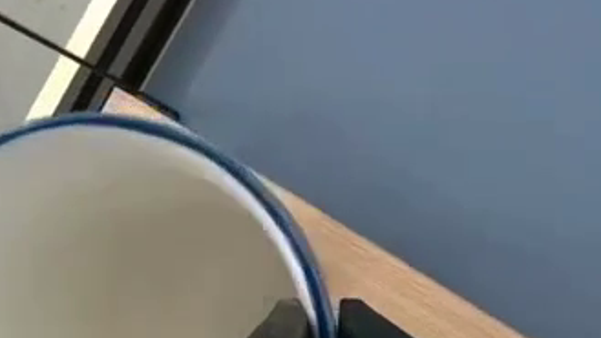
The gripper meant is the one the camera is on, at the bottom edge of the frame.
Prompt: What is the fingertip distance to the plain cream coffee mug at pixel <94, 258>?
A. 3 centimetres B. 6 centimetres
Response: B

